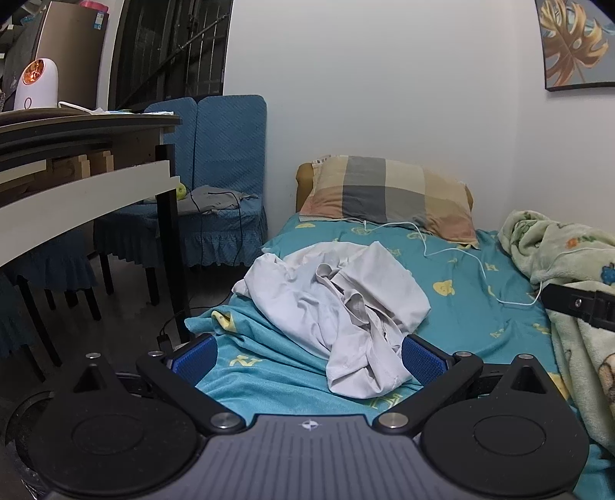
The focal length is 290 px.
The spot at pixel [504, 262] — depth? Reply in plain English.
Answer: Somewhere near 83.5 cm.
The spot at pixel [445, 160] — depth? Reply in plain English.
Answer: Somewhere near 127.1 cm.
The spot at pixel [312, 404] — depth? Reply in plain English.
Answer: Somewhere near 31.9 cm.
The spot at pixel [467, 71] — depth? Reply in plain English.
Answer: Somewhere near 106.3 cm.
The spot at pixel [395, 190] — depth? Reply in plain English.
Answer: Somewhere near 111.4 cm.
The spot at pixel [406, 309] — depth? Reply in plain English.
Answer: Somewhere near 45.9 cm.
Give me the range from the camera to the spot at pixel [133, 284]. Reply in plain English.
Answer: Approximately 130.4 cm.
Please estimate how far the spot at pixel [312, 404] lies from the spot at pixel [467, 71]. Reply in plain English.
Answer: 162.4 cm or so.
